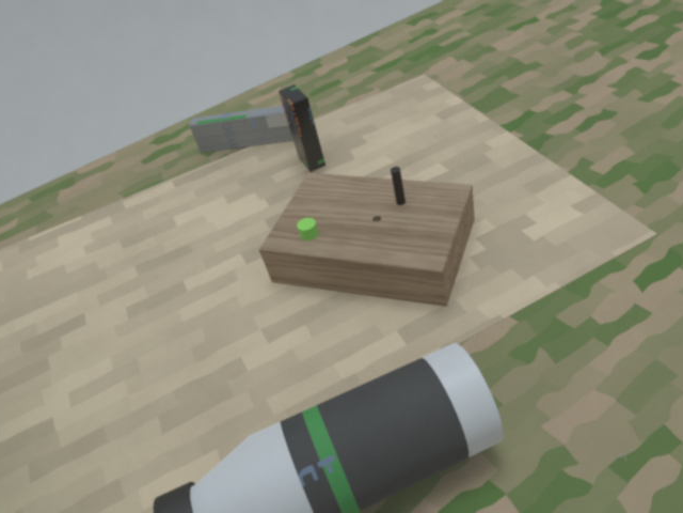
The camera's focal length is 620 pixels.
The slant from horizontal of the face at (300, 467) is 25°.
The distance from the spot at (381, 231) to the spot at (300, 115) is 4 inches.
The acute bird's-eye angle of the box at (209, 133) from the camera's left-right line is 3°.
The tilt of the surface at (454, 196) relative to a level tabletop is 0°.
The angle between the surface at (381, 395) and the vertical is 82°.
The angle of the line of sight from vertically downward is 48°.
